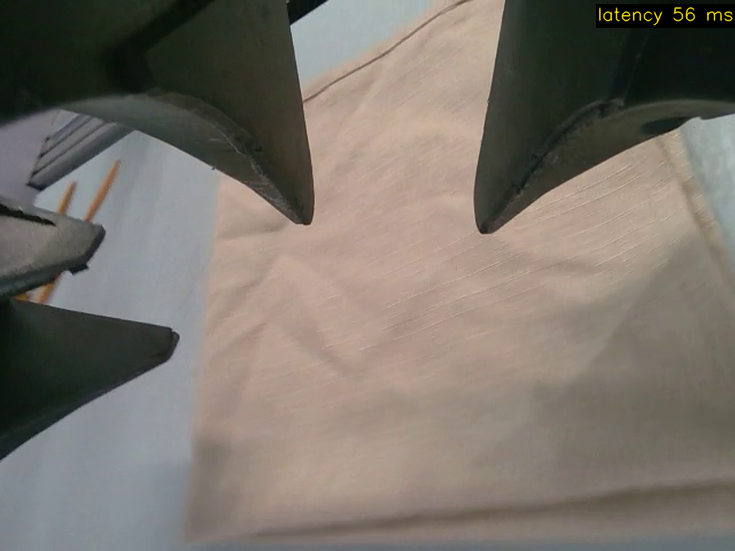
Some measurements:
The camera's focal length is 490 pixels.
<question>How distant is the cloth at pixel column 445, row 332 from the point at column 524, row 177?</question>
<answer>approximately 4in</answer>
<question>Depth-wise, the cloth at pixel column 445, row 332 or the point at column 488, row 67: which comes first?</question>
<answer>the cloth at pixel column 445, row 332</answer>
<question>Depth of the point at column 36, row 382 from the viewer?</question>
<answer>approximately 8in</answer>
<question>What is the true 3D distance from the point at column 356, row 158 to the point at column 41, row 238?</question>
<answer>approximately 6in</answer>
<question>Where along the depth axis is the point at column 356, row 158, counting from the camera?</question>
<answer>approximately 10in</answer>
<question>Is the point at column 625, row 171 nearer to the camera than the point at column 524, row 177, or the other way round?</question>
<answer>the point at column 524, row 177</answer>
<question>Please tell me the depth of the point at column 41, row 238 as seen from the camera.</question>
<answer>approximately 6in</answer>
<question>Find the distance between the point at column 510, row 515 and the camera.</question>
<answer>approximately 6in</answer>
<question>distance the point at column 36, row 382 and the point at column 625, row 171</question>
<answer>approximately 9in</answer>
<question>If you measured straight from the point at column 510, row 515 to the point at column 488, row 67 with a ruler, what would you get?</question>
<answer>approximately 7in</answer>
